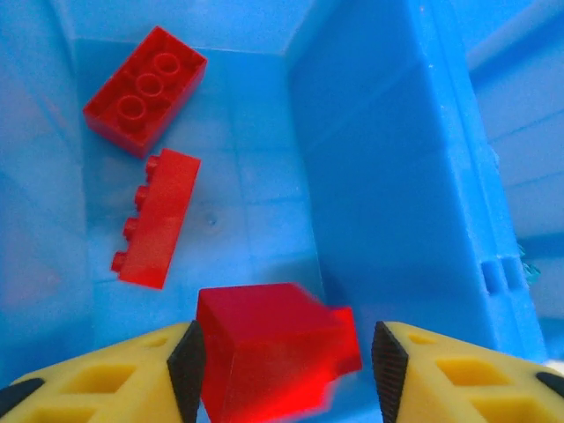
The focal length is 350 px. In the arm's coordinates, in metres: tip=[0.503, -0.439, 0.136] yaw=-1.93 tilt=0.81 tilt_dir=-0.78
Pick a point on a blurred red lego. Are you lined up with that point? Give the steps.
Blurred red lego: pixel (273, 347)
Where the gripper would land if it went straight down: (288, 339)
Gap right in the picture ≈ -0.005 m
Gap up in the picture ≈ -0.002 m
Picture right, in the arm's axes = (cos(yaw), sin(yaw)) = (cos(-1.93), sin(-1.93)) = (-0.352, -0.936)
Picture up, in the arm's axes = (-sin(yaw), cos(yaw)) = (0.936, -0.352)
Move = gap right * picture right + gap up * picture up = -0.005 * (-0.352, -0.936) + (-0.002) * (0.936, -0.352) = (0.000, 0.005) m
Target = tip + move = (0.503, -0.439) + (0.000, 0.005) = (0.503, -0.434) m
Distance to move = sqrt(0.000^2 + 0.005^2) = 0.005 m
Lined up (within 0.02 m)? 0.005 < 0.02, so yes
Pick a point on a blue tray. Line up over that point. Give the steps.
Blue tray: pixel (379, 176)
Where the gripper would land if it went straight down: (288, 339)
Gap right in the picture ≈ 0.058 m
Gap up in the picture ≈ 0.065 m
Picture right, in the arm's axes = (cos(yaw), sin(yaw)) = (cos(-1.93), sin(-1.93)) = (-0.352, -0.936)
Picture up, in the arm's axes = (-sin(yaw), cos(yaw)) = (0.936, -0.352)
Move = gap right * picture right + gap up * picture up = 0.058 * (-0.352, -0.936) + 0.065 * (0.936, -0.352) = (0.040, -0.077) m
Target = tip + move = (0.503, -0.439) + (0.040, -0.077) = (0.543, -0.516) m
Distance to move = sqrt(0.040^2 + (-0.077)^2) = 0.087 m
Lined up to begin with (within 0.02 m)? 0.087 >= 0.02, so no
